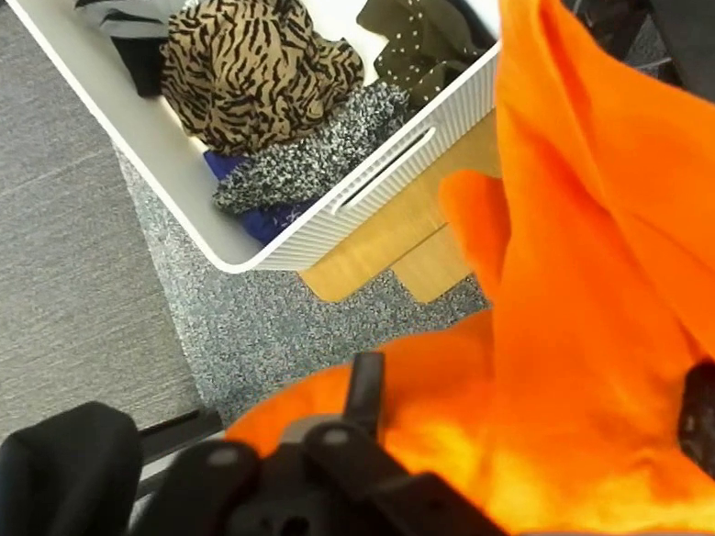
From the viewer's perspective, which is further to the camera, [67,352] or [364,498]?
[67,352]

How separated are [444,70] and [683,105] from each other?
1.327ft

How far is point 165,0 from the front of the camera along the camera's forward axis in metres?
0.645

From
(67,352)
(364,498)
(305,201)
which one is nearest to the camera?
(364,498)

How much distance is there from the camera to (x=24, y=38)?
1558 mm

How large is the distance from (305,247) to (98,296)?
1051 mm

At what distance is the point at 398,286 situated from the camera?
1339 millimetres

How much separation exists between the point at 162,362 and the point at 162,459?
309mm

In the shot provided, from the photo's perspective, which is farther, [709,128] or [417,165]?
[417,165]

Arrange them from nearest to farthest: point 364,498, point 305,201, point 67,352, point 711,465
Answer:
point 364,498 → point 711,465 → point 305,201 → point 67,352

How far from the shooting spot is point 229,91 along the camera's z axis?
636 millimetres

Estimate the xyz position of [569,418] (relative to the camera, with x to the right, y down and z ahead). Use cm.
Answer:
(5.1, 3.7, 15.9)

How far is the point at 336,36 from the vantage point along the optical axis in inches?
26.29

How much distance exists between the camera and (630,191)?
0.498 feet

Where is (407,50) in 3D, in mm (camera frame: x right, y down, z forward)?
(47, -198, 620)

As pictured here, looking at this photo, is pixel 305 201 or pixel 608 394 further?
pixel 305 201

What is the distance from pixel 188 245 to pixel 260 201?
896 mm

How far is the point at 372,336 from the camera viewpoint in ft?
4.433

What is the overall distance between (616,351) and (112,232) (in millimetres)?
1458

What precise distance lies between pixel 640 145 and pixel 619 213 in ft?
0.055

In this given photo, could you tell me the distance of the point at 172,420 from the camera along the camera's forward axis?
1.327m

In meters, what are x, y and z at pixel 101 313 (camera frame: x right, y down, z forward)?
(-0.545, 0.099, 1.489)

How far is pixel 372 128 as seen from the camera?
1.805ft
